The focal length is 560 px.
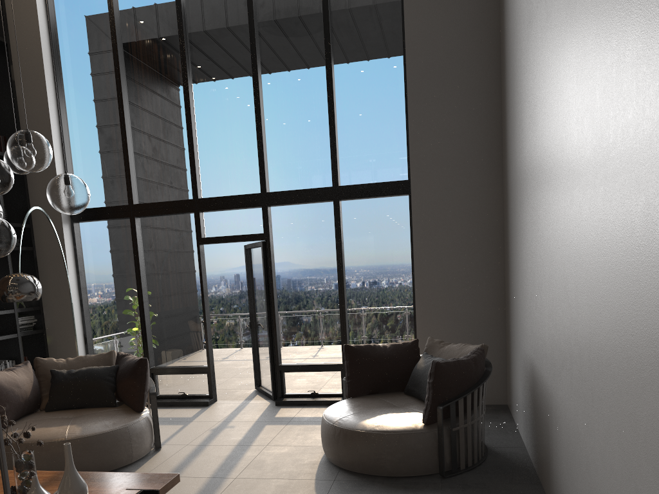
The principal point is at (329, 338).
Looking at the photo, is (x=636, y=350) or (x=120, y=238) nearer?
(x=636, y=350)

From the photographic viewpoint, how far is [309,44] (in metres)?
6.34

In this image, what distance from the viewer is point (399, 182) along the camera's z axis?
6.26 m

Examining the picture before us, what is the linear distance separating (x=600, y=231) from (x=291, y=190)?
477cm

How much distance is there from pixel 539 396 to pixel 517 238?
1.57m

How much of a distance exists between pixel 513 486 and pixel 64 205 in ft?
11.3

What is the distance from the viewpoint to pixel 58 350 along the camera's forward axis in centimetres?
722

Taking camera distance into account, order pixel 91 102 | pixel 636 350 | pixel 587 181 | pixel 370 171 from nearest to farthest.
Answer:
pixel 636 350 → pixel 587 181 → pixel 370 171 → pixel 91 102

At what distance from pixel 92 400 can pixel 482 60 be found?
16.9 ft

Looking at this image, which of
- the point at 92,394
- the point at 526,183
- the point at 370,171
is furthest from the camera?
the point at 370,171

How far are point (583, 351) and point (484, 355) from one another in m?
1.96

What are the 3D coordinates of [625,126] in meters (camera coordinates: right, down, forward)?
(1.02, -0.73, 1.94)

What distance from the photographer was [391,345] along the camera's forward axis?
17.6 ft

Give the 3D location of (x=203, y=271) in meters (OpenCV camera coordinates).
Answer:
(-1.55, -0.82, 6.90)

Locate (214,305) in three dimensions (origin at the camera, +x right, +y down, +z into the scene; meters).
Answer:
(-5.13, -1.50, 25.17)

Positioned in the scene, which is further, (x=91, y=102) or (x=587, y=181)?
(x=91, y=102)

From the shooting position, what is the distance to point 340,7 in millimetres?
6228

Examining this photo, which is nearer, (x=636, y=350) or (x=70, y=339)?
(x=636, y=350)

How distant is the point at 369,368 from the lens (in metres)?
5.21

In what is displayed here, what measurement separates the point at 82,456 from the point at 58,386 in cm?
107

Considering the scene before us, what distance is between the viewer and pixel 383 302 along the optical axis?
6581 mm

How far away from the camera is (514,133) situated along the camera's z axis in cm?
487

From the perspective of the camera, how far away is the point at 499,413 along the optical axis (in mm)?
5871
